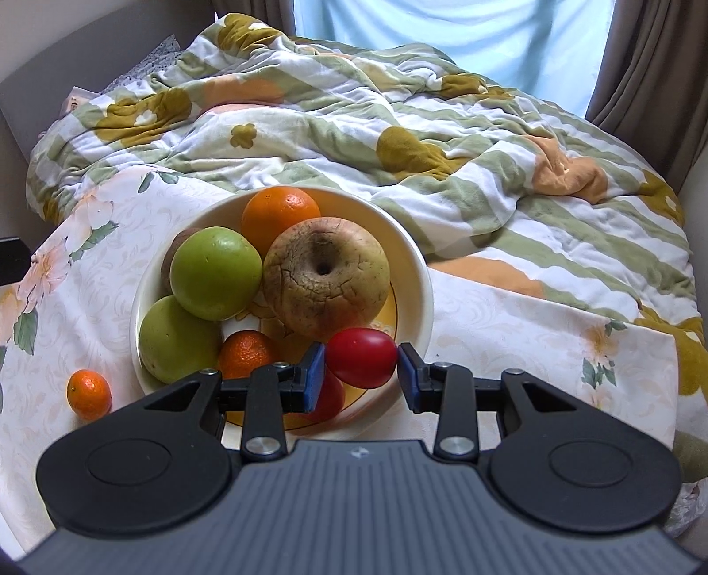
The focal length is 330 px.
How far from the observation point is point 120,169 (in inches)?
25.62

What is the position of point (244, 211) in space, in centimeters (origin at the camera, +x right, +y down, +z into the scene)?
(-8.1, -4.3, 22.2)

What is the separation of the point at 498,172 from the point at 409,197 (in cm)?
19.7

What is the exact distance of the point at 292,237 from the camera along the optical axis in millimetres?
174

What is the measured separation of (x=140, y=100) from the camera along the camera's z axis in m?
0.750

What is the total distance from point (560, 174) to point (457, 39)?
825mm

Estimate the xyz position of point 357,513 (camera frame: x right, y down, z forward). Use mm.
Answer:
(0, 37, 41)

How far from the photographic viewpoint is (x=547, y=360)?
0.198m

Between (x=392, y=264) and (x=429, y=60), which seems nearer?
(x=392, y=264)

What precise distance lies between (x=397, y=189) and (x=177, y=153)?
0.530m

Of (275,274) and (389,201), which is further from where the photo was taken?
(389,201)

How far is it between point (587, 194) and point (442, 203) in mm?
398

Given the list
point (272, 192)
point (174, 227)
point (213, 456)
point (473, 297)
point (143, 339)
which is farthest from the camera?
point (174, 227)

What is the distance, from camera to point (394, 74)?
81.1 cm

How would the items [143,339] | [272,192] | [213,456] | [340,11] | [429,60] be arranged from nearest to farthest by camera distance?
[213,456] → [143,339] → [272,192] → [429,60] → [340,11]

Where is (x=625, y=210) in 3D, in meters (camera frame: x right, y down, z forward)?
(0.587, -0.134, 0.537)

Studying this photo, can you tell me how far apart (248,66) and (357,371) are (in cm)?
92.8

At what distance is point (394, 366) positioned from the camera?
13.2 centimetres

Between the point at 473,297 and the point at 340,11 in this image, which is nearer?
the point at 473,297

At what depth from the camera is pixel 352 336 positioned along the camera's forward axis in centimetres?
13.3

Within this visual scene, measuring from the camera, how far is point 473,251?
480 millimetres

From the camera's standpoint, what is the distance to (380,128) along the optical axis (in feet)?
1.958

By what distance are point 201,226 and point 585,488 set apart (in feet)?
0.866
